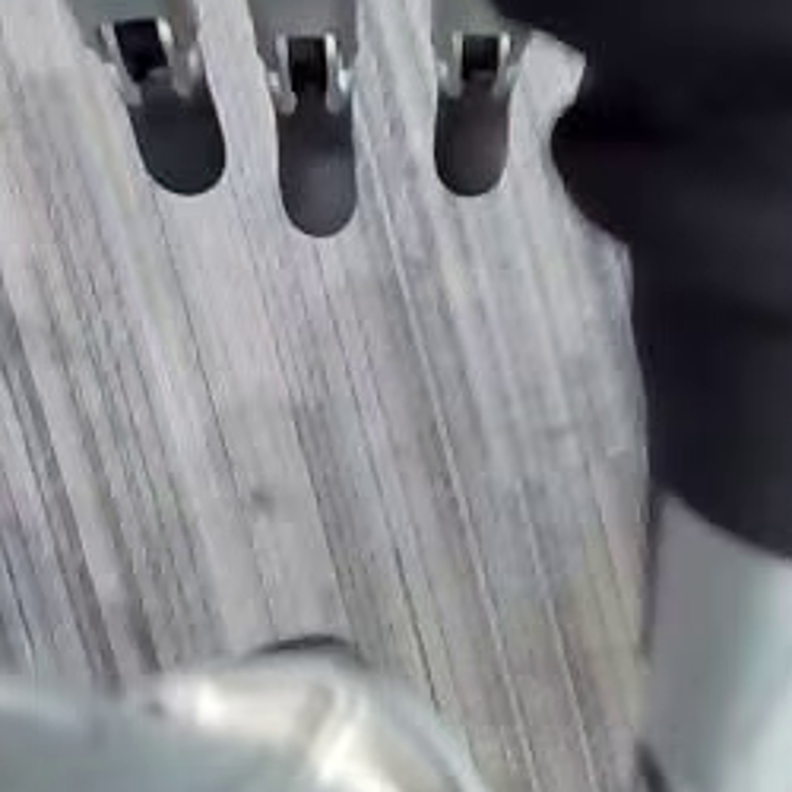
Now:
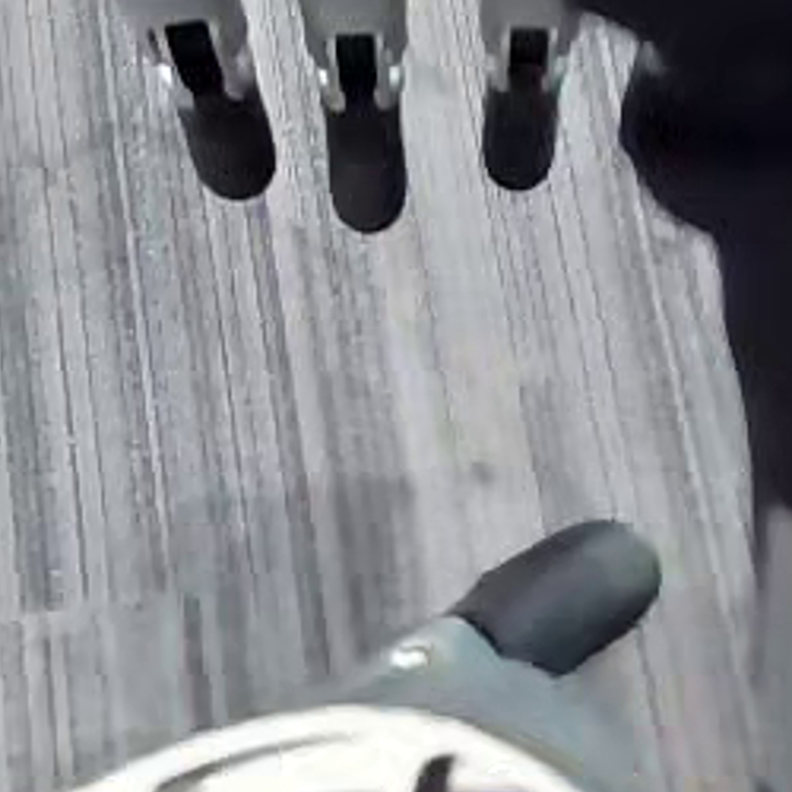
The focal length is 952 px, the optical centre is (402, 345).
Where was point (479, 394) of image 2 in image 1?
[253, 422]
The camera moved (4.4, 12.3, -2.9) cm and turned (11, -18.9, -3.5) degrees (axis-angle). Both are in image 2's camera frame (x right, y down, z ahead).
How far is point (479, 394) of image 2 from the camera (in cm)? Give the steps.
Same point in image 1: (253, 422)
Lens distortion: small
Corrected for the turn = (253, 422) rotated by (-11, 18.9, 3.5) degrees = (561, 613)
Disparity in y = 613 - 394 = 219 px
Pixels from centre = 613 - 345 = 268 px
Depth = (focal length × move down - pixels from centre × move ahead) / disparity = (952 × 12.3 - 268 × (-2.9)) / 219 = (11709.6 - (-777.2)) / 219 = 12486.8 / 219 = 57.0 cm
